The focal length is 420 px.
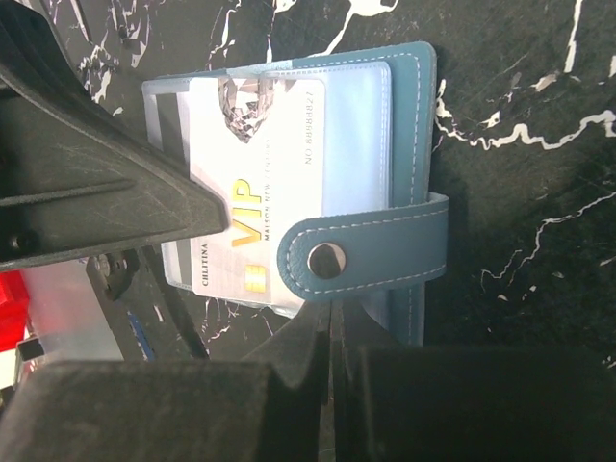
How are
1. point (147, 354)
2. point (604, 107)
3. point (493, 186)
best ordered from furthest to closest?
point (147, 354) > point (493, 186) > point (604, 107)

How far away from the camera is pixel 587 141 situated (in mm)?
91

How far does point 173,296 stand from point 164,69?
14.4cm

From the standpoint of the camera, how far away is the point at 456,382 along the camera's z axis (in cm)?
3.1

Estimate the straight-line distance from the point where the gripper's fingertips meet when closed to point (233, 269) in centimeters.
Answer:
3.9

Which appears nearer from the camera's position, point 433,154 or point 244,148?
point 433,154

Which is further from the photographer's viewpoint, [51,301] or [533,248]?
[51,301]

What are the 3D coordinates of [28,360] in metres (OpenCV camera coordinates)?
(-0.443, 0.206, 0.687)

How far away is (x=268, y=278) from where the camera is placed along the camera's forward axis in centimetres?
16.1

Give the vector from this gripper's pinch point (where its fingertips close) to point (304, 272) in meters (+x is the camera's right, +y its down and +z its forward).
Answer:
(-0.004, -0.009, -0.046)

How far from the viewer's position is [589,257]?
0.312 feet

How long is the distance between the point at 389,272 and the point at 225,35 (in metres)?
0.131

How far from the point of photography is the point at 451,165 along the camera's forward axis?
117 mm

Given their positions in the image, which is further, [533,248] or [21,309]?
[21,309]

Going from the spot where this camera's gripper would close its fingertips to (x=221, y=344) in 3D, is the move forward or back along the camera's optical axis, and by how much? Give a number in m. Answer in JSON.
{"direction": "forward", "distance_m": 0.092}

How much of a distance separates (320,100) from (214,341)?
0.551ft

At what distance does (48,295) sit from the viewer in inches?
21.92

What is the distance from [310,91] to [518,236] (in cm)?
7.4

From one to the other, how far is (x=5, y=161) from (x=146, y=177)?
0.048 m

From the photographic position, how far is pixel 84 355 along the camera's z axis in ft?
1.602

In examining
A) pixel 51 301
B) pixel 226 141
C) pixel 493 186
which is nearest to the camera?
pixel 493 186

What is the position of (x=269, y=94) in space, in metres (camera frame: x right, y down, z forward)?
(-0.013, -0.045, 0.139)

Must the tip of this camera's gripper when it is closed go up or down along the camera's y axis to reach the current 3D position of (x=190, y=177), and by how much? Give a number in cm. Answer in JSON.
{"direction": "up", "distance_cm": 4.1}

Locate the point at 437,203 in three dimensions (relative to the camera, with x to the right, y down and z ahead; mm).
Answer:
(35, -7, 110)

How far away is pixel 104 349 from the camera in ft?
1.381

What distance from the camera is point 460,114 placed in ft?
0.367

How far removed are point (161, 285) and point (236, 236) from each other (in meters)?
0.156
